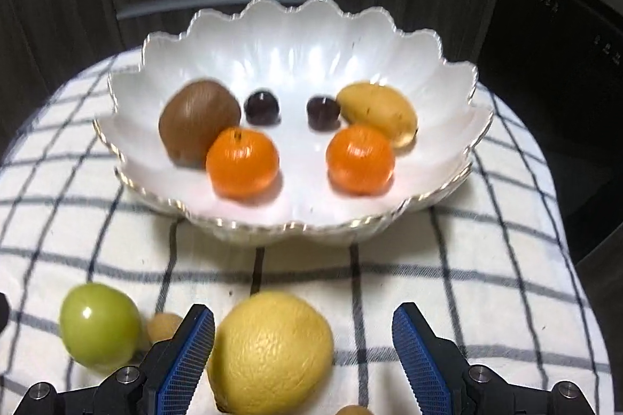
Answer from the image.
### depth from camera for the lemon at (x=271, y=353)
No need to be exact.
Along the camera's viewing axis, the lemon at (x=271, y=353) is 12 cm out.

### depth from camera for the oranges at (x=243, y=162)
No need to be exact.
Along the camera's viewing axis, the oranges at (x=243, y=162) is 20 cm out.

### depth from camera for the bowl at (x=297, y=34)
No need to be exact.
Along the camera's viewing axis, the bowl at (x=297, y=34) is 30 cm out.

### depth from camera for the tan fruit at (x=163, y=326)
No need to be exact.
Along the camera's viewing axis, the tan fruit at (x=163, y=326) is 16 cm out.

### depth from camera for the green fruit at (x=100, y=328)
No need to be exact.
Along the camera's viewing axis, the green fruit at (x=100, y=328) is 13 cm out.

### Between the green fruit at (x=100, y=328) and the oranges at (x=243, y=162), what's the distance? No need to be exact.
The direct distance between the green fruit at (x=100, y=328) and the oranges at (x=243, y=162) works out to 13 cm.

